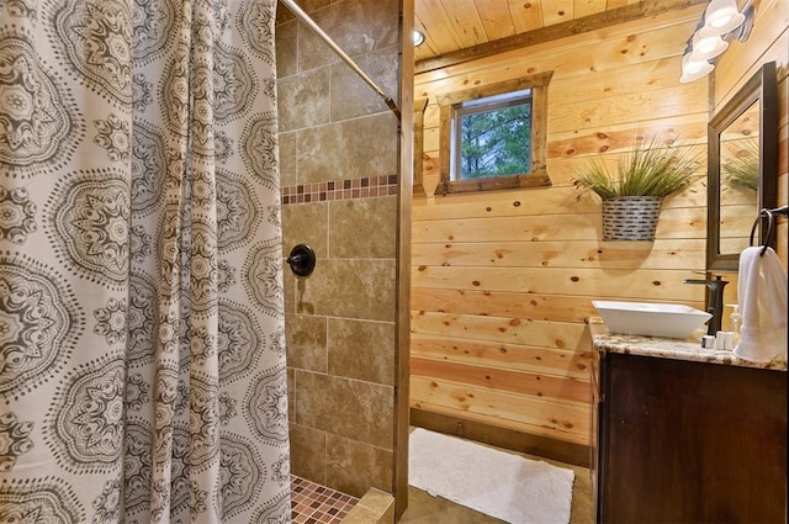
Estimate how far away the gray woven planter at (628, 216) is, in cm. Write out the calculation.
Edges: (601, 216), (659, 216)
Physical size: about 31.0 cm
Size in the image = 659 - 601 = 58 px
Focal length: about 350 px
Depth = focal length * physical size / size in the image = 350 * 31.0 / 58 = 187.1 cm
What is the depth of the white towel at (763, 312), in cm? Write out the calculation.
Edges: (761, 246), (760, 363)
Physical size: about 20.6 cm
Size in the image = sqrt((761 - 760)^2 + (363 - 246)^2) = 117 px
Depth = focal length * physical size / size in the image = 350 * 20.6 / 117 = 61.6 cm
